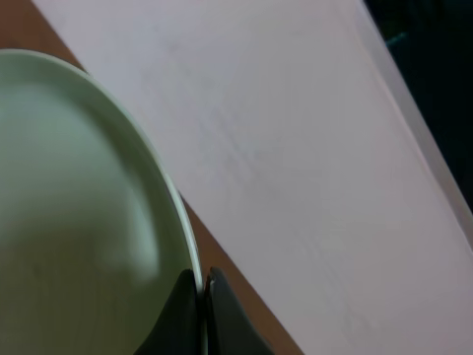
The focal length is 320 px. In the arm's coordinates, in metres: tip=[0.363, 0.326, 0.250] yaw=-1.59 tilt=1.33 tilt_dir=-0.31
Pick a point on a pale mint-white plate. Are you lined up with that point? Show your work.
Pale mint-white plate: pixel (39, 246)
Going straight down, the gripper lands at: (93, 328)
Error right in the image: about -0.025 m
Error up in the image: about 0.029 m
Image right, in the arm's axes = (cos(yaw), sin(yaw)) = (cos(-1.59), sin(-1.59)) = (-0.019, -1.000)
Image up, in the arm's axes = (-sin(yaw), cos(yaw)) = (1.000, -0.019)
Move = error right * image right + error up * image up = -0.025 * (-0.019, -1.000) + 0.029 * (1.000, -0.019) = (0.029, 0.024) m
New position = tip + move = (0.363, 0.326) + (0.029, 0.024) = (0.392, 0.350) m
Distance to move = sqrt(0.029^2 + 0.024^2) = 0.038 m
Lined up (within 0.02 m)? 0.038 >= 0.02, so no
